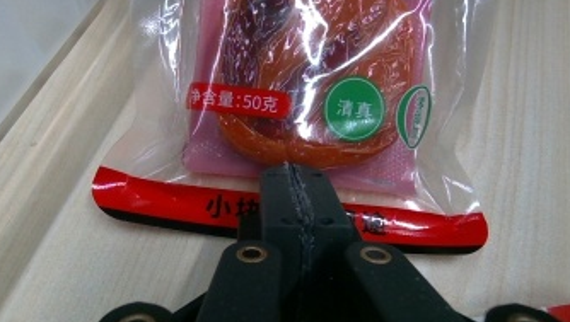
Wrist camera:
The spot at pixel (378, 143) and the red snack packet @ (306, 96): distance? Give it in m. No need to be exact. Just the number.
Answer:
0.03
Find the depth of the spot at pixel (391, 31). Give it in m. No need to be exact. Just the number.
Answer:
0.11
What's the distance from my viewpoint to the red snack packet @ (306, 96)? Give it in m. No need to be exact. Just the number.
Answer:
0.10
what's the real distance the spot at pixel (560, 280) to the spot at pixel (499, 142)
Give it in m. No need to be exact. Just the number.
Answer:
0.05
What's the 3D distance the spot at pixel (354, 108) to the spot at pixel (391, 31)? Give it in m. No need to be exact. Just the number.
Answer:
0.03
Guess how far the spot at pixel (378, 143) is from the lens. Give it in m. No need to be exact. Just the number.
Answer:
0.11
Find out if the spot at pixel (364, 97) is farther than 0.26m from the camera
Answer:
no
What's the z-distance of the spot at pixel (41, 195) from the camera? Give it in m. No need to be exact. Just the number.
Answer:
0.11
